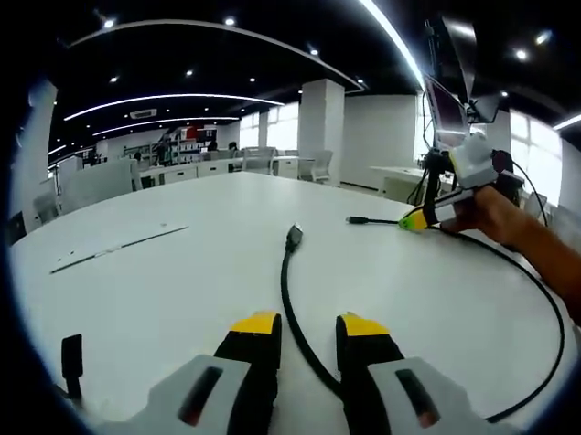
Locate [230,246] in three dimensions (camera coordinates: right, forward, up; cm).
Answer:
(-7.4, 22.5, -3.5)

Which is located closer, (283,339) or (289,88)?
(283,339)

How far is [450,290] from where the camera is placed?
129 millimetres

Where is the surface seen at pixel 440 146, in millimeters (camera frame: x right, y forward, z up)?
(364, 343, 179)

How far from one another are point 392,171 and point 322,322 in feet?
6.480

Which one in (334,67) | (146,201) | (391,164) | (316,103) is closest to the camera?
(146,201)

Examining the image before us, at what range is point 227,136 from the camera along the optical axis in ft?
19.792

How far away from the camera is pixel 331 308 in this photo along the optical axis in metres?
0.132

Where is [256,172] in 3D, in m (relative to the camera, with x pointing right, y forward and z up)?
(-0.450, 2.473, 0.596)

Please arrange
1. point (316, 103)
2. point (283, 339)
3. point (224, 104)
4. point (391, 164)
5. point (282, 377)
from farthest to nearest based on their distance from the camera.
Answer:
point (224, 104), point (391, 164), point (316, 103), point (283, 339), point (282, 377)

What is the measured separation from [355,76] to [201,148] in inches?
164.66

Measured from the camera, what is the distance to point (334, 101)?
147.68 inches

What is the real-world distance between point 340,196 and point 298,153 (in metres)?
4.228

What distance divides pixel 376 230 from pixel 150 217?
1.373ft

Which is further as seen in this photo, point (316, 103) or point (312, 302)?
point (316, 103)

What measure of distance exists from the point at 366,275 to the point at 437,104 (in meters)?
0.520

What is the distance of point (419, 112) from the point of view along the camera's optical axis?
325.7 centimetres

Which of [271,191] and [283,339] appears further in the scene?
[271,191]

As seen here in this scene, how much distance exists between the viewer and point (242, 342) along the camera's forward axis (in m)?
0.070

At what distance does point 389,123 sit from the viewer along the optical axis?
12.722 feet

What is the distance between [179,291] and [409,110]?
16.714ft

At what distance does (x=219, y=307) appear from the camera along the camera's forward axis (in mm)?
131

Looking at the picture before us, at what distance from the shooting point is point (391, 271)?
0.171 m
